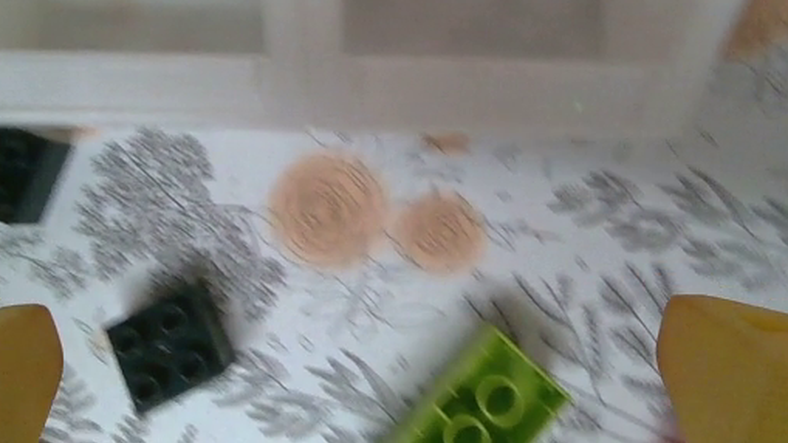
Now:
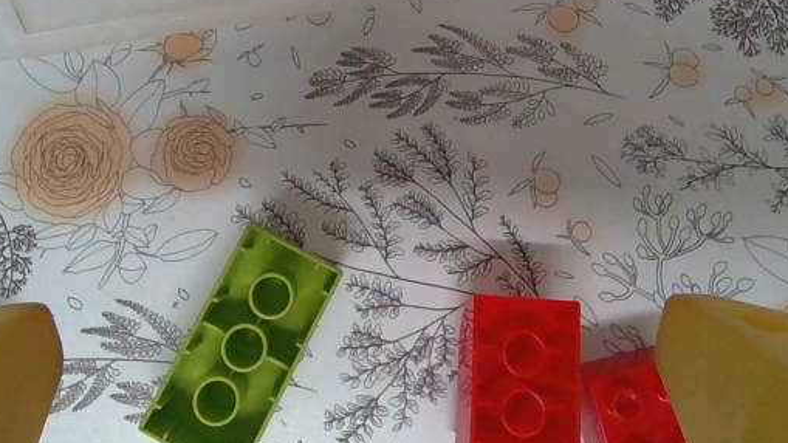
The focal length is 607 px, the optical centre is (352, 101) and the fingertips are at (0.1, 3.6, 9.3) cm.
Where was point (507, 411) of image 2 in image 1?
out of view
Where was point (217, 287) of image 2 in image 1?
[451, 377]
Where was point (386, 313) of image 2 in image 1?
[585, 435]
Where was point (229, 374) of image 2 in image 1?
out of view
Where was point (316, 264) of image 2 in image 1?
[545, 380]
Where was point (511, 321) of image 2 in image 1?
out of view
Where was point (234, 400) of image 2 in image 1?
out of view
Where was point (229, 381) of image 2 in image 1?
out of view
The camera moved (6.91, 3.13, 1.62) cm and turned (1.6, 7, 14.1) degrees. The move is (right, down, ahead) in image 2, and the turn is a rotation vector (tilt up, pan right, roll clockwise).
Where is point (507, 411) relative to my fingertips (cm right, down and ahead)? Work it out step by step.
Same point in image 1: out of view, so can't triangulate
Depth ~ 17.1 cm
Right of the camera = (x - centre x) * depth / focal length = (507 - 352) * 17.1 / 607 = 4.4 cm
Down from the camera = (y - centre y) * depth / focal length = (411 - 101) * 17.1 / 607 = 8.7 cm
From the fingertips = (right, down, depth) - fingertips = (4.4, 8.7, 17.1) - (0.1, 3.6, 9.3) = (4.3, 5.1, 7.8) cm
Would the fingertips close on that exact spot? no
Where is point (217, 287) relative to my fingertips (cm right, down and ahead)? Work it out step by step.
Same point in image 1: (451, 377)
Lens distortion: small
With the camera's turn undone = (451, 377) rotated by (-1.6, -7, -14.1) degrees = (443, 369)
Shift in x = 443 - 217 = 226 px
Pixels from centre = 443 - 352 = 91 px
Depth = (focal length * move right - pixels from centre * move ahead) / shift = (607 * 6.91 - 91 * 1.62) / 226 = (4194.37 - 147.42) / 226 = 4046.95 / 226 = 17.9 cm
Right of the camera = (x - centre x) * depth / focal length = (217 - 352) * 17.9 / 607 = -4.0 cm
Down from the camera = (y - centre y) * depth / focal length = (287 - 101) * 17.9 / 607 = 5.5 cm
From the fingertips = (right, down, depth) - fingertips = (-4.0, 5.5, 17.9) - (0.1, 3.6, 9.3) = (-4.1, 1.9, 8.6) cm
Would the fingertips close on that exact spot? no
